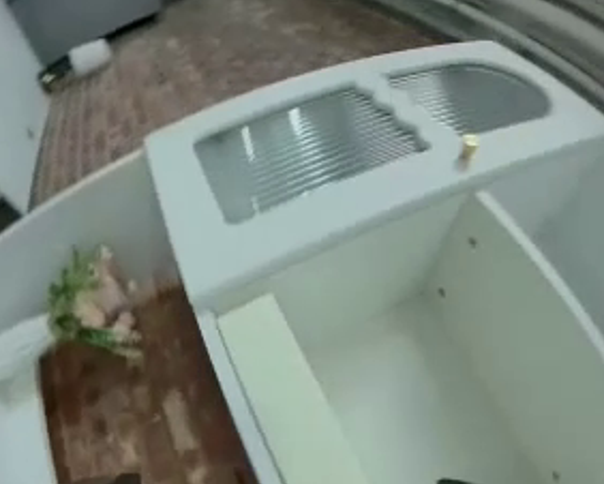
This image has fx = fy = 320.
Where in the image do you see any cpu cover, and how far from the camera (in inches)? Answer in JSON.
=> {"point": null, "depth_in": null}
